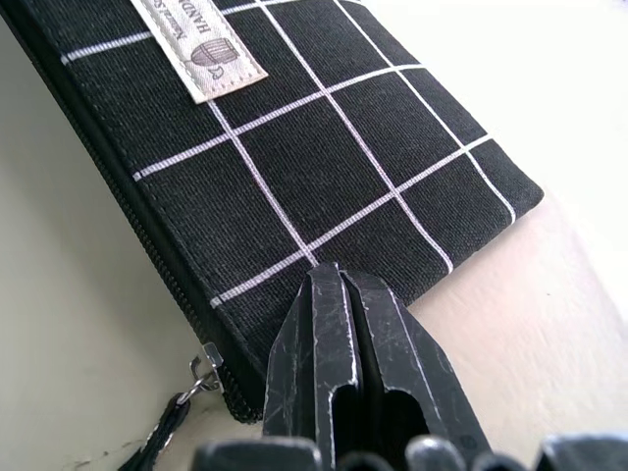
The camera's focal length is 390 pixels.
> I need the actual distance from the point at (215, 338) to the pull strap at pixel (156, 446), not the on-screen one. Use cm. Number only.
3.6
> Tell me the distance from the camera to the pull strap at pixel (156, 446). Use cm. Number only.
10.0
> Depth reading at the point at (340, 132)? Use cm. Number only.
12.4
